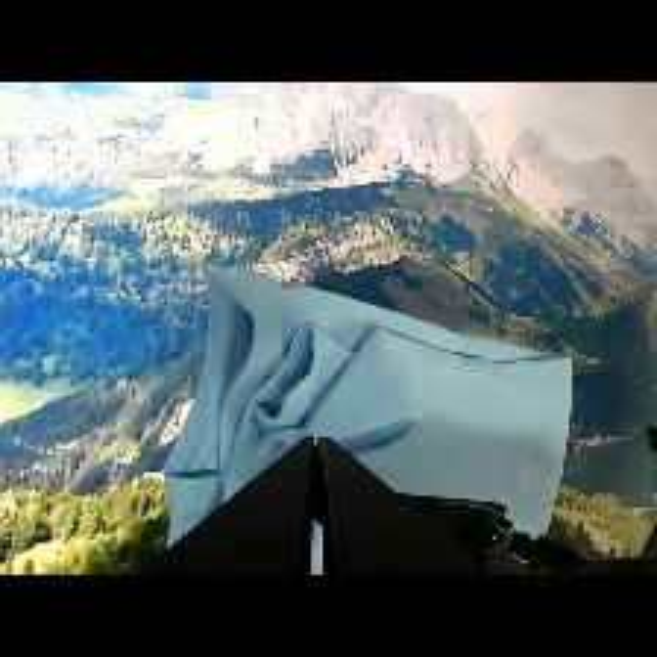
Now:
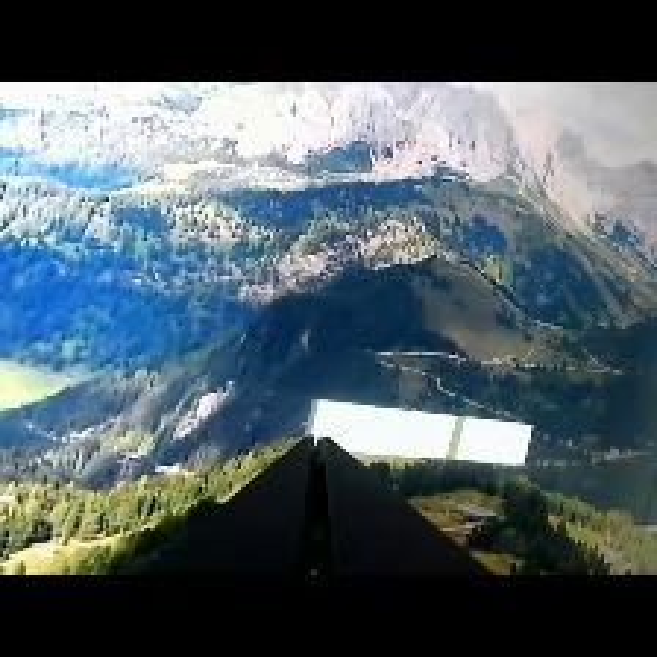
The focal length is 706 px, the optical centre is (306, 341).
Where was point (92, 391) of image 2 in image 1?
[75, 404]
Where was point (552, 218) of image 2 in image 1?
[520, 214]
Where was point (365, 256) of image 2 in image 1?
[335, 260]
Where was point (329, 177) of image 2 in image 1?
[296, 185]
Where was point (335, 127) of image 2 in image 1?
[298, 137]
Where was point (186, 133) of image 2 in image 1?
[151, 150]
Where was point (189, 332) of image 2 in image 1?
[166, 343]
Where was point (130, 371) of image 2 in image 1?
[111, 382]
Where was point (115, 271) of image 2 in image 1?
[90, 287]
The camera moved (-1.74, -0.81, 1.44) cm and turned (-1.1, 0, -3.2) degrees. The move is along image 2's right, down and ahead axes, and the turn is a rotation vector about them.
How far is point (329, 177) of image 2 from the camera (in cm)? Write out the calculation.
In image 1: (296, 185)
Lens distortion: small
Without the rotation = (296, 185) rotated by (1.1, 0, 3.2) degrees = (305, 170)
Shift in x = 305 - 329 = -24 px
Pixels from centre = 305 - 306 = -1 px
Depth = (focal length × move right - pixels from centre × move ahead) / shift = (706 × (-1.74) - (-1) × 1.44) / (-24) = (-1228.44 - (-1.44)) / (-24) = -1227 / (-24) = 51.1 cm
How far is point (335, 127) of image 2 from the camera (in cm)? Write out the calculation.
In image 1: (298, 137)
Lens distortion: small
Without the rotation = (298, 137) rotated by (1.1, 0, 3.2) degrees = (310, 122)
Shift in x = 310 - 335 = -25 px
Pixels from centre = 310 - 306 = 4 px
Depth = (focal length × move right - pixels from centre × move ahead) / shift = (706 × (-1.74) - 4 × 1.44) / (-25) = (-1228.44 - 5.76) / (-25) = -1234.2 / (-25) = 49.4 cm
